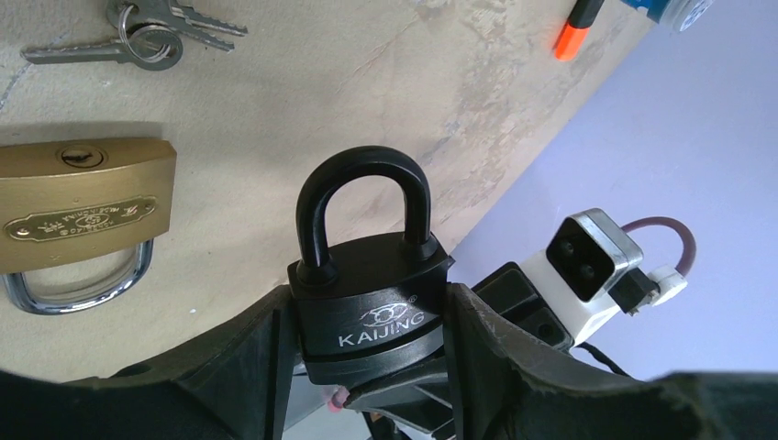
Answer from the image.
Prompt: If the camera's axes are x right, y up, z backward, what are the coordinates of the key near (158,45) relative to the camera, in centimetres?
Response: (-8.3, 6.2, -13.6)

